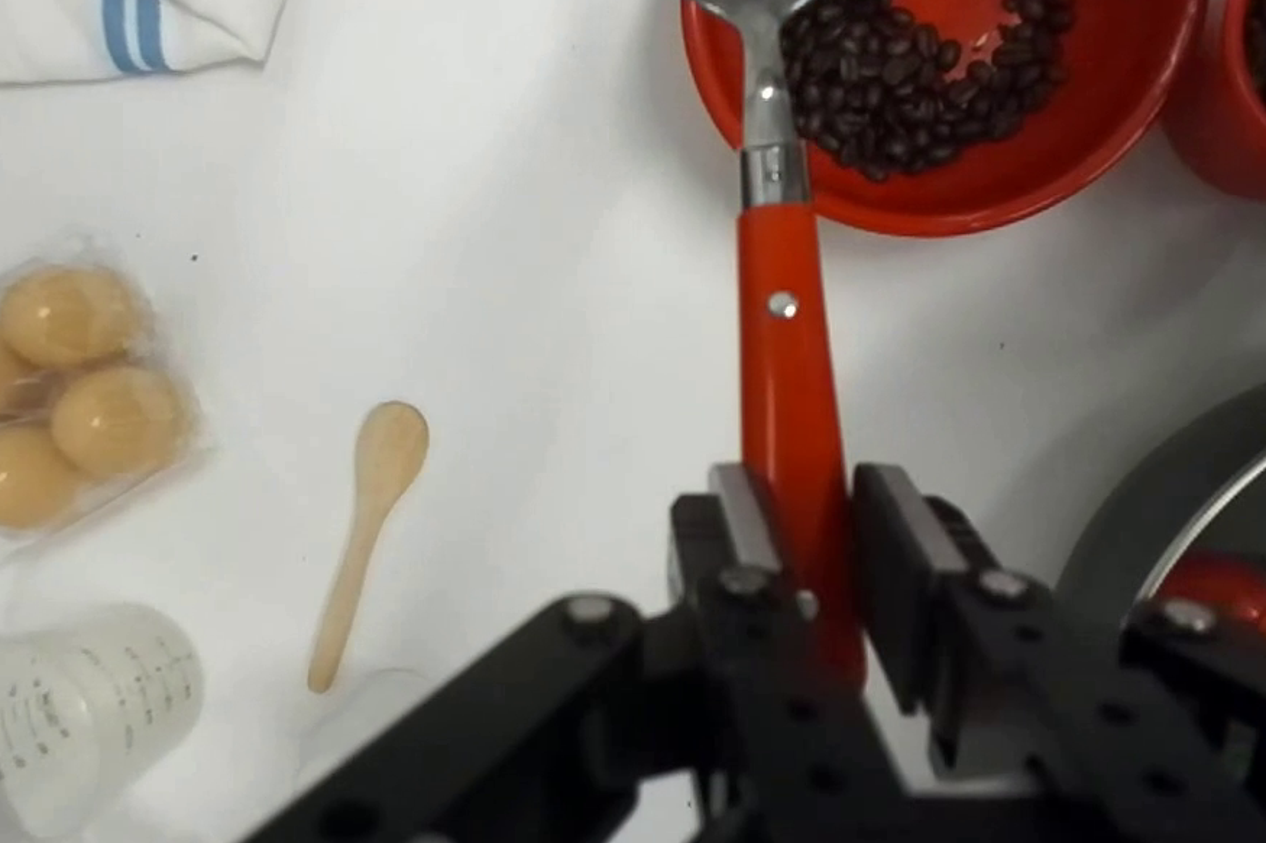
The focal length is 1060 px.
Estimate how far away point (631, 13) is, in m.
0.416
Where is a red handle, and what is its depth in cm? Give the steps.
Position in the image: (792, 412)
Endpoints: (742, 453), (840, 441)
Apparent span = sqrt((840 - 742)^2 + (453 - 441)^2) = 99 px
Actual span ≈ 1.6 cm
Depth = focal length * actual span / apparent span = 1060 * 1.6 / 99 = 17.1 cm
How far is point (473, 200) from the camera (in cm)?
43.3
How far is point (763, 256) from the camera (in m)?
0.183
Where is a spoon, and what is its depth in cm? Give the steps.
Position in the image: (394, 434)
Endpoints: (310, 689), (405, 403)
Apparent span = sqrt((405 - 310)^2 + (689 - 403)^2) = 301 px
Actual span ≈ 13.1 cm
Depth = focal length * actual span / apparent span = 1060 * 13.1 / 301 = 46.1 cm
